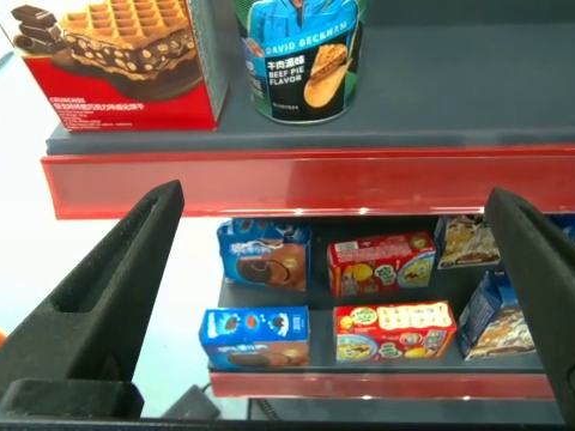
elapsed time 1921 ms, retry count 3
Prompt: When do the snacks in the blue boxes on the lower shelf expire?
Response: Can't tell their expiry date from this photo.

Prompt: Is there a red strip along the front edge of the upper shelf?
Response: Yes, there is.

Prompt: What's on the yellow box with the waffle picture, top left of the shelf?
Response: That box is red, not yellow, and it shows a waffle with chocolate.

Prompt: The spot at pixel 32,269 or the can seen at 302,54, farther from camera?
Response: The spot at pixel 32,269, it's more distant.

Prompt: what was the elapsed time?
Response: 1921 ms

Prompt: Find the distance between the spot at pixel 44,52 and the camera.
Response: I'd estimate 0.200 m.

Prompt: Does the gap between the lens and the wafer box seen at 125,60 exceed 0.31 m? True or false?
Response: false

